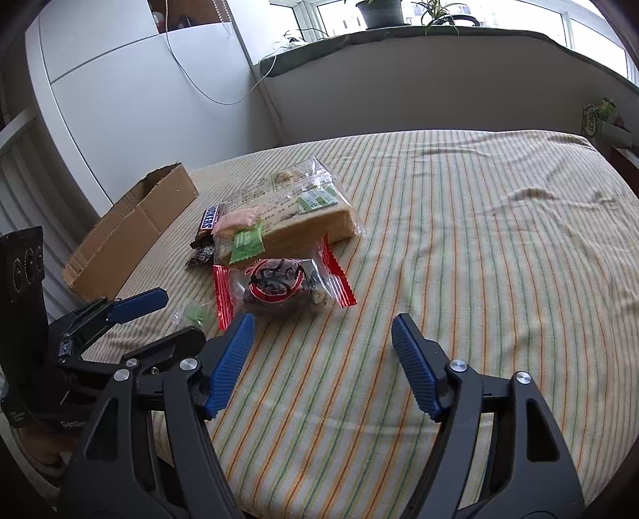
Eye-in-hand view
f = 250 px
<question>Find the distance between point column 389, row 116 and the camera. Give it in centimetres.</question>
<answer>64.1 centimetres</answer>
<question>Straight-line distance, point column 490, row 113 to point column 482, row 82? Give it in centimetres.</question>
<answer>9.6 centimetres</answer>
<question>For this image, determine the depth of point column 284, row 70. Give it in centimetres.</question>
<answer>62.1 centimetres</answer>
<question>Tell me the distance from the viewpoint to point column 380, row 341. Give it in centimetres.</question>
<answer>12.4 centimetres</answer>
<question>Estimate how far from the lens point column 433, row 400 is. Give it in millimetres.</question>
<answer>60 millimetres</answer>
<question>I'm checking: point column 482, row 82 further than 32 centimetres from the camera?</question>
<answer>yes</answer>
